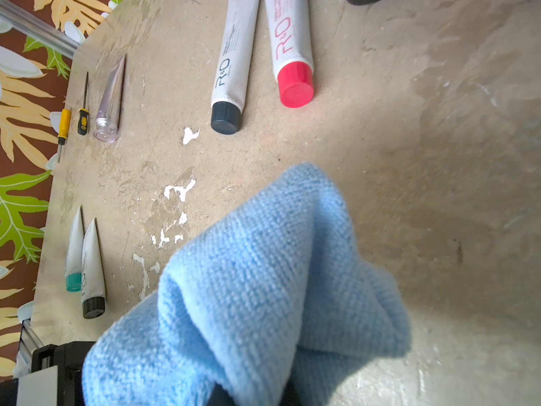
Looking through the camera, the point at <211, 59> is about 10.8 in away.
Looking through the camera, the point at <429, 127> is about 6.1 in away.
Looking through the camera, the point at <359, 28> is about 7.3 in away.
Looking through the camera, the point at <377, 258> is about 6.3 in away.
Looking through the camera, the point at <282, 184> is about 3.2 in away.
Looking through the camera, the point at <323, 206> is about 3.2 in away.
